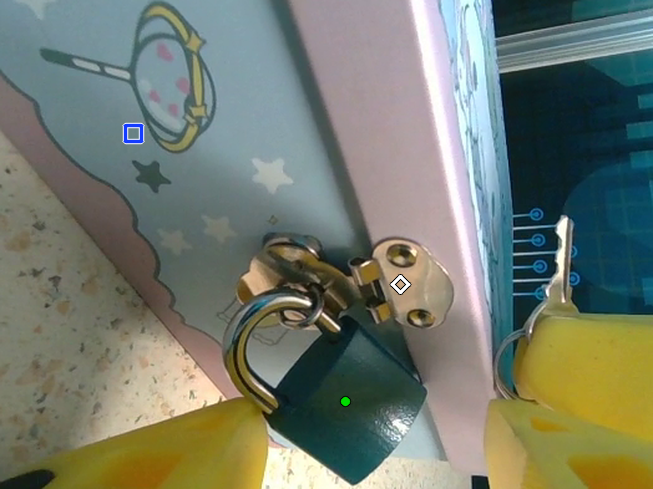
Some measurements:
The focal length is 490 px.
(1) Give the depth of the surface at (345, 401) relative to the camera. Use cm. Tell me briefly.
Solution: About 8.9 centimetres from the camera.
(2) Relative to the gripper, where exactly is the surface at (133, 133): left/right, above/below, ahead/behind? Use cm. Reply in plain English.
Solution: 3.9 centimetres to the left, 5.4 centimetres up and 0.8 centimetres forward in the hand's frame.
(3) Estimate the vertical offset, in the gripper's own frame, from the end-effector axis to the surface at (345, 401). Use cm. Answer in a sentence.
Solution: Go 0.7 centimetres up.
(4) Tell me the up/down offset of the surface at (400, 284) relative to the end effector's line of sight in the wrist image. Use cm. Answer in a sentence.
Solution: Shift 2.8 centimetres up to line up.
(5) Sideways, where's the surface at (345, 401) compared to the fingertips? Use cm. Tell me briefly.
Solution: Should be 0.5 centimetres to the left.
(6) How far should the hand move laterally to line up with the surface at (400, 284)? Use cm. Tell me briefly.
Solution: 0.4 centimetres to the right, more or less.
